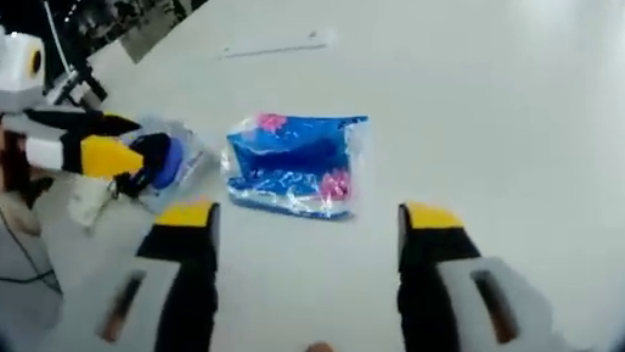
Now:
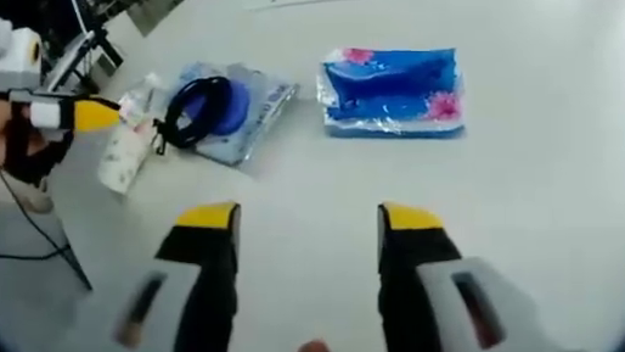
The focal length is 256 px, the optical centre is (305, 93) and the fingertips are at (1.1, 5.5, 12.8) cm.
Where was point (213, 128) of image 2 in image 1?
[152, 180]
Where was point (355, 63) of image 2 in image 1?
[266, 132]
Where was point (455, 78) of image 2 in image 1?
[349, 157]
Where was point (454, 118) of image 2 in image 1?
[345, 199]
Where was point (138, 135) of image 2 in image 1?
[98, 180]
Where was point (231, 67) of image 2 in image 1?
[173, 124]
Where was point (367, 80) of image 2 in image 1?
[264, 155]
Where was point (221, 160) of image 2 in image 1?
[153, 211]
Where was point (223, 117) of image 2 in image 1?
[159, 172]
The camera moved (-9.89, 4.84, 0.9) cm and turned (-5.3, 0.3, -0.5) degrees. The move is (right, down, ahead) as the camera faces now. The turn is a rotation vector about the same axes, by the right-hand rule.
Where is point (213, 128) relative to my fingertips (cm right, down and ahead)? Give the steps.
Same point in image 1: (152, 180)
Lens distortion: too large to triangulate
Estimated depth ≈ 27.5 cm
Right of the camera ≈ -10.4 cm
Down from the camera ≈ 3.9 cm
From the fingertips = (right, down, depth) − fingertips = (-10.4, 3.9, 27.5) − (1.1, 5.5, 12.8) = (-11.5, -1.6, 14.7) cm
Would closing now pinch that exact spot? no
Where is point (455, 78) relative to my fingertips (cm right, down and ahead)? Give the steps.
Same point in image 1: (349, 157)
Lens distortion: too large to triangulate
Estimated depth ≈ 20.4 cm
Right of the camera ≈ 13.7 cm
Down from the camera ≈ -1.4 cm
From the fingertips = (right, down, depth) − fingertips = (13.7, -1.4, 20.4) − (1.1, 5.5, 12.8) = (12.6, -6.9, 7.6) cm
Would closing now pinch that exact spot? no
